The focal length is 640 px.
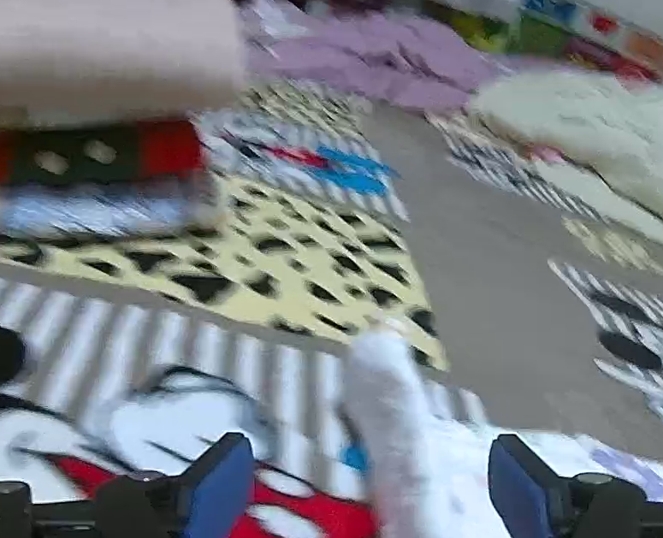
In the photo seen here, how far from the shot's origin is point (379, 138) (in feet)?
3.240

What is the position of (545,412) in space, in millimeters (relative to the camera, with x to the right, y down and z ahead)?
(138, 93, 391)

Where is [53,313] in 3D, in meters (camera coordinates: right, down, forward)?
(-0.160, 0.024, 0.342)

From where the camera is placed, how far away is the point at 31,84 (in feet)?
1.111

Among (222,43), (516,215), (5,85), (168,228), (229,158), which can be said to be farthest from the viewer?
(516,215)

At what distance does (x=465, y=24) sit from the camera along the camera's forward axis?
5.469 feet

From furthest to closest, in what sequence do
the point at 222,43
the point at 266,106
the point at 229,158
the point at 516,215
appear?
the point at 266,106
the point at 516,215
the point at 229,158
the point at 222,43

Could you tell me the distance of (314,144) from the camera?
2.769ft

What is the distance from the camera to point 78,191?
40.6 cm

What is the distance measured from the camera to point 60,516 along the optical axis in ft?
0.278

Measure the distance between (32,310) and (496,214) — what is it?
58.6 cm

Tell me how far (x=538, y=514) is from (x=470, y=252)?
1.780 ft

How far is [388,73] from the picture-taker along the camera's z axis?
1315 millimetres

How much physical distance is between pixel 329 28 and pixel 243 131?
25.97 inches

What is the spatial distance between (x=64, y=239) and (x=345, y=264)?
0.217 m

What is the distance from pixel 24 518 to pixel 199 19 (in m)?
0.366

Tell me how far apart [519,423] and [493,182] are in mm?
634

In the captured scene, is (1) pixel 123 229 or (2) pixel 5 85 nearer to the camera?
(2) pixel 5 85

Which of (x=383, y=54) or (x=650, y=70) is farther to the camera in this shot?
(x=650, y=70)

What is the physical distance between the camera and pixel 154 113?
1.320 ft

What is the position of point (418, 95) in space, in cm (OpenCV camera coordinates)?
(18.1, -36.9, 131.0)

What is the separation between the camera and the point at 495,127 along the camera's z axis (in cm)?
118.7

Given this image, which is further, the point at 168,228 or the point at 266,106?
the point at 266,106
